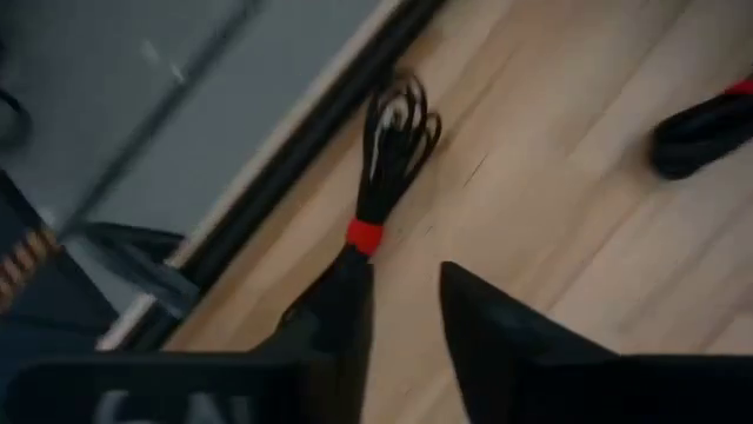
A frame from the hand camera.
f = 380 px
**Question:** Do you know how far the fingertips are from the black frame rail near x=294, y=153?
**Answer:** 168 millimeters

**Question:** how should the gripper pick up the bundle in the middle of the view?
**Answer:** close gently around the red band so the loops stay together.

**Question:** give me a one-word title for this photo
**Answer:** cables

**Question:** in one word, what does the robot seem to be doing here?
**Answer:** grasping

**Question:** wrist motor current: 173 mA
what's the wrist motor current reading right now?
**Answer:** the wrist motor current is 173 mA.

